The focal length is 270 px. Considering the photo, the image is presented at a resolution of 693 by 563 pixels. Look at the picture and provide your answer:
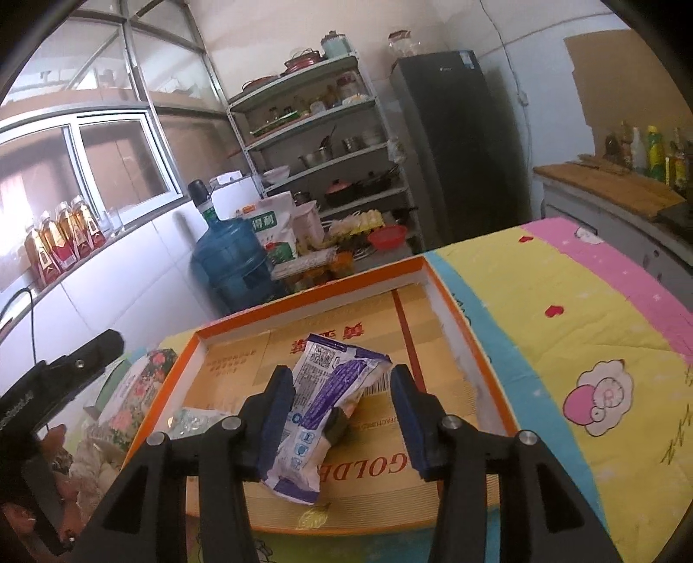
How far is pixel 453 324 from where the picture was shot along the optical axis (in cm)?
19.1

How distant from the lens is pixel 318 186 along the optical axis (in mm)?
1957

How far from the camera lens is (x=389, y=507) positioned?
4.38 inches

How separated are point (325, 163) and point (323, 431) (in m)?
1.905

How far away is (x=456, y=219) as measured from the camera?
1650mm

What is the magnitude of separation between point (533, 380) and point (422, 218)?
2163mm

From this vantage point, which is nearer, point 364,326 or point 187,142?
point 364,326

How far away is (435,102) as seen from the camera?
1.226 meters

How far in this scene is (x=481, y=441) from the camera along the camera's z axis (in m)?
0.066

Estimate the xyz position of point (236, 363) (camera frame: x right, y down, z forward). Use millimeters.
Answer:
(-121, 68, 277)

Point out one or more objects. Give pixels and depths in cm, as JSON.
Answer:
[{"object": "floral tissue pack", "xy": [130, 398], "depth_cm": 19.7}, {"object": "orange-rimmed cardboard box lid", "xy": [312, 294], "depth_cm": 28.6}, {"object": "green-patterned tissue pack", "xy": [190, 422], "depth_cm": 18.2}, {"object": "white-and-purple snack packet", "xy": [320, 402], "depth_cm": 14.8}, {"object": "mat", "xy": [562, 329], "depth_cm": 15.4}]

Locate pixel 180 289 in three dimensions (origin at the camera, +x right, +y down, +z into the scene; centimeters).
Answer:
(-59.2, -5.1, 83.5)

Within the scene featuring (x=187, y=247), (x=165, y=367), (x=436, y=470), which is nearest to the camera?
(x=436, y=470)

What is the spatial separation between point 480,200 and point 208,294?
1737mm

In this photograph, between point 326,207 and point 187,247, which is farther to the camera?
point 326,207

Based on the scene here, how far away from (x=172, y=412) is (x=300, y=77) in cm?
207.9

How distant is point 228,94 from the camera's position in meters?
1.556

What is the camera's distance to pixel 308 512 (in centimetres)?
12.2
